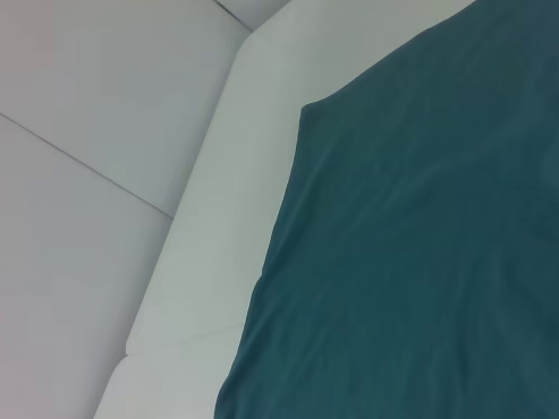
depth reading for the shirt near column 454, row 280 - 48 cm
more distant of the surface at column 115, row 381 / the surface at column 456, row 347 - The surface at column 115, row 381
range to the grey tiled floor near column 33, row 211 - 90 cm
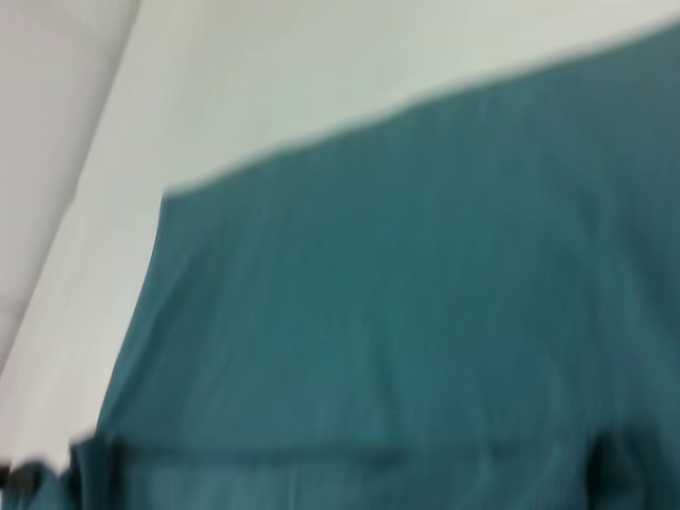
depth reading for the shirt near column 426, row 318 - 37 cm
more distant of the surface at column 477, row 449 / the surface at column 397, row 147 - The surface at column 397, row 147
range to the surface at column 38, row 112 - 89 cm
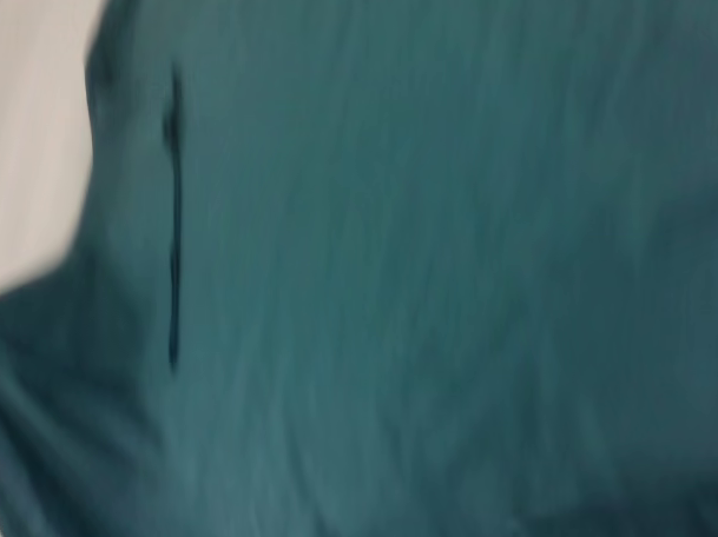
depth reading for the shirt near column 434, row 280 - 30 cm
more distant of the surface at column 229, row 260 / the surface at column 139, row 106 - The surface at column 139, row 106
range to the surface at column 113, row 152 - 53 cm
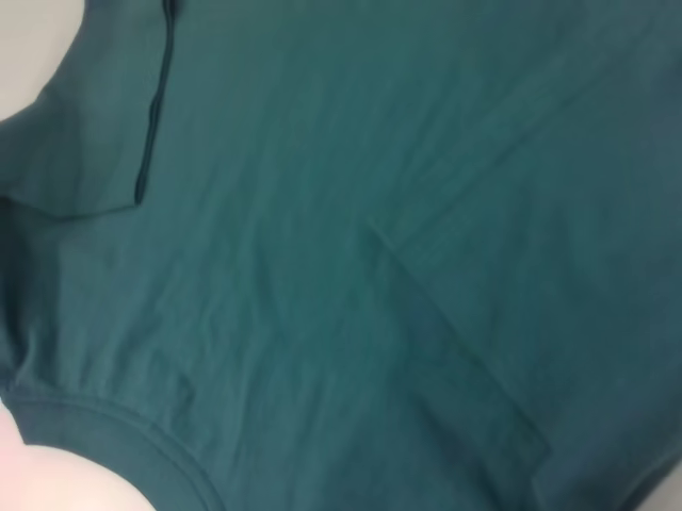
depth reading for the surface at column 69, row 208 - 40 cm
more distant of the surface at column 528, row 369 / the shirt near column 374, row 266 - The shirt near column 374, row 266
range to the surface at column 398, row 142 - 28 cm
